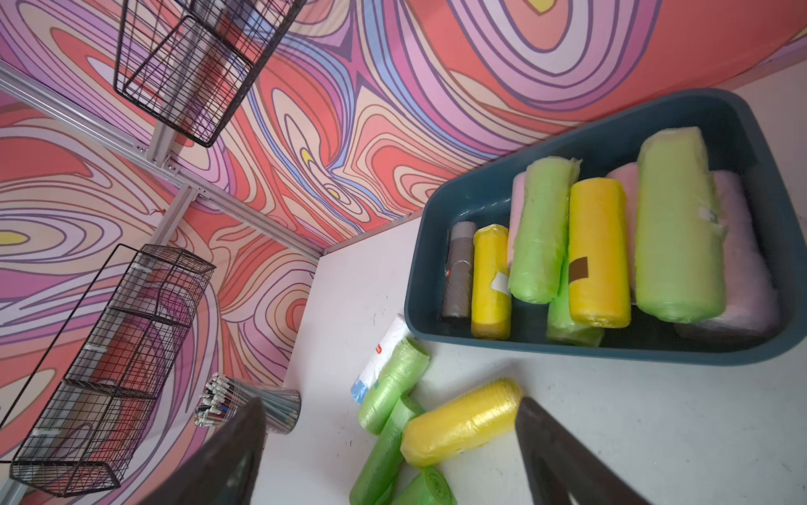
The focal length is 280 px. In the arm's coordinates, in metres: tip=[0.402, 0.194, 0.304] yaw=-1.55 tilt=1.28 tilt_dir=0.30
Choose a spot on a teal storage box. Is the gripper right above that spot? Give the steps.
Teal storage box: pixel (568, 349)
Going straight down, the gripper lands at: (605, 480)
Offset right in the image ≈ 0.023 m (as if seen from straight overhead; perspective puts the point's pixel left of the landing spot)
Offset up in the image ≈ 0.083 m
Image right, in the arm's axes = (cos(yaw), sin(yaw)) = (cos(-1.55), sin(-1.55)) = (0.021, -1.000)
Image up, in the arm's axes = (-sin(yaw), cos(yaw)) = (1.000, 0.021)
Move = offset right · image right + offset up · image up = 0.023 · (0.021, -1.000) + 0.083 · (1.000, 0.021) = (0.083, -0.021) m
New position = tip + move = (0.402, 0.194) + (0.083, -0.021) = (0.485, 0.173) m
Distance to move = √(0.083² + (-0.021)²) = 0.086 m
Lined up (within 0.02 m)? 0.086 ≥ 0.02, so no
